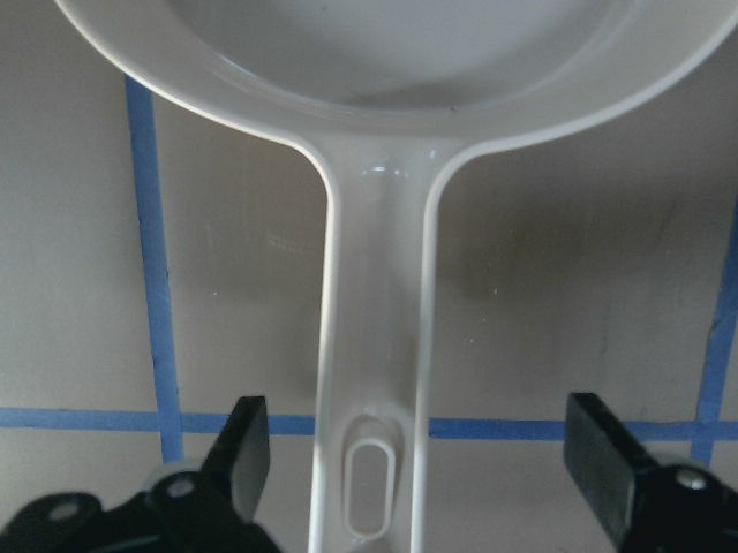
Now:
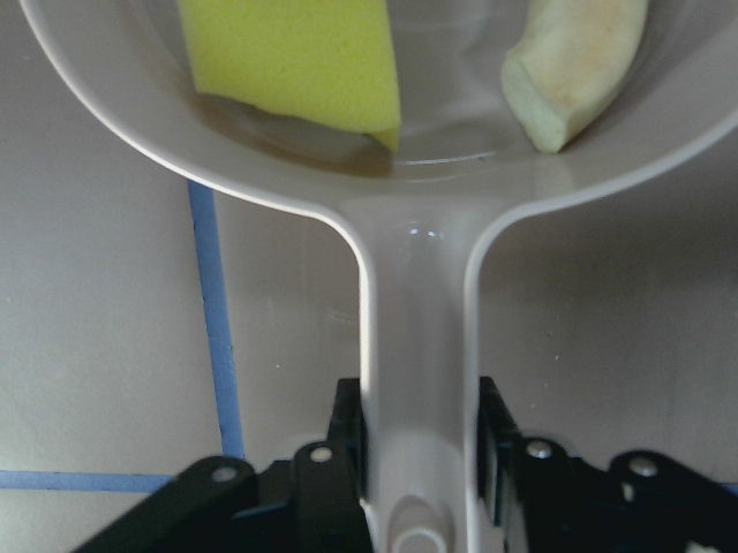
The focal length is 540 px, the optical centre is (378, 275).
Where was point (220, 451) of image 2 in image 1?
[152, 384]
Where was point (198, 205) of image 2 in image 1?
[137, 119]
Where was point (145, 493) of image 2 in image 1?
[71, 431]
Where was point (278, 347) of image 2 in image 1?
[216, 274]
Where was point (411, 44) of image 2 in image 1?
out of view
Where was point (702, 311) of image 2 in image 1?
[636, 248]
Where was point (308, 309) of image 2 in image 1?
[248, 234]
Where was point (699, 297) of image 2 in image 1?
[633, 234]
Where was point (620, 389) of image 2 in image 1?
[557, 326]
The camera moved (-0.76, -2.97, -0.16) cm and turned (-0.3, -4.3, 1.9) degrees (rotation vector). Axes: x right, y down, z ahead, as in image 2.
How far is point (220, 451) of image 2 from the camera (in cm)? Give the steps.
Same point in image 1: (152, 384)
Lens distortion: small
With the camera's turn undone = (152, 384) rotated by (0.3, 4.3, -1.9) degrees = (202, 385)
Parallax in y = 385 − 451 = -66 px
Pixels from centre = 385 − 275 = 110 px
Depth = (focal length × move down − pixels from centre × move ahead) ÷ parallax = (540 × (-2.97) − 110 × (-0.16)) ÷ (-66) = (-1603.8 − (-17.6)) ÷ (-66) = -1586.2 ÷ (-66) = 24.0 cm
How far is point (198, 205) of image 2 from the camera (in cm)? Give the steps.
Same point in image 1: (137, 119)
Lens distortion: small
With the camera's turn undone = (137, 119) rotated by (0.3, 4.3, -1.9) degrees = (179, 128)
Parallax in y = 128 − 205 = -77 px
Pixels from centre = 128 − 275 = -147 px
Depth = (focal length × move down − pixels from centre × move ahead) ÷ parallax = (540 × (-2.97) − (-147) × (-0.16)) ÷ (-77) = (-1603.8 − 23.52) ÷ (-77) = -1627.32 ÷ (-77) = 21.1 cm
